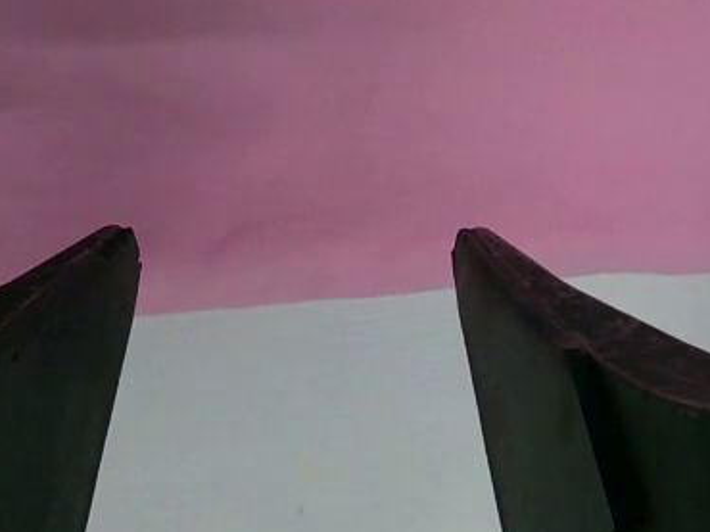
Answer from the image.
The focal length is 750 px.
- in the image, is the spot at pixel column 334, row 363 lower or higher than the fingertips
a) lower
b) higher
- a) lower
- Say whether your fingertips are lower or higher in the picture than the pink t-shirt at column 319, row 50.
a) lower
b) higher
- a) lower
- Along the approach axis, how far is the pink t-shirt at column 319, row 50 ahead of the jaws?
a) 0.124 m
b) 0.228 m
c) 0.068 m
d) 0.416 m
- c) 0.068 m
